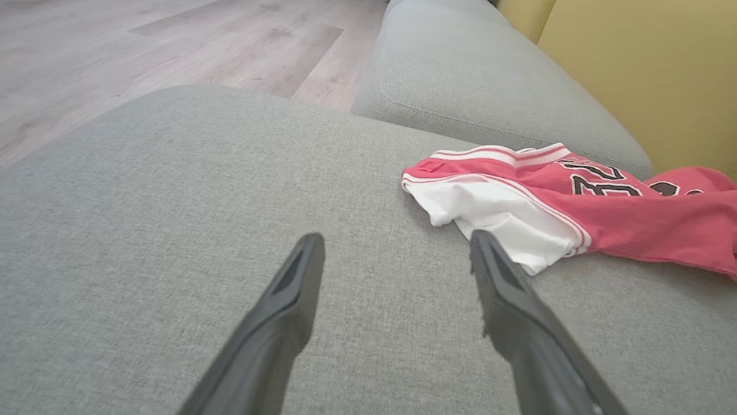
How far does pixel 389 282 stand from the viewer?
9.01 inches

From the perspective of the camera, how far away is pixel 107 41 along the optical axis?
1.399 m

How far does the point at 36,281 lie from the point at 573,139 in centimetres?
68.9

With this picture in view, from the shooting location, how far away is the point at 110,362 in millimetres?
172

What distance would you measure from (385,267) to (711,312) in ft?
0.831

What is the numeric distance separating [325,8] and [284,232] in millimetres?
2802

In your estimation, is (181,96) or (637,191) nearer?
(637,191)

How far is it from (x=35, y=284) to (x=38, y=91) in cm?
118.7

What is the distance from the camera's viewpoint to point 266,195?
277 millimetres

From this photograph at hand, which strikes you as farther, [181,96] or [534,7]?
[534,7]

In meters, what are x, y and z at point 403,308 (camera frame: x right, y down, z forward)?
(0.021, 0.060, 0.216)

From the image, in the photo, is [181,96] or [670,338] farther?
[181,96]

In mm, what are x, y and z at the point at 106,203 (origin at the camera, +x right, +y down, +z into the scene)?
(-172, -3, 250)

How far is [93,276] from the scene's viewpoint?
205 mm

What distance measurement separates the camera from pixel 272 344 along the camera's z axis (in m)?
0.071

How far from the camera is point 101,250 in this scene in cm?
21.8

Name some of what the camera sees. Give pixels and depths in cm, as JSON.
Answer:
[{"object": "yellow backrest", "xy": [705, 73], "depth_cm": 61.6}]

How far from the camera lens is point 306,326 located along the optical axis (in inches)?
3.34
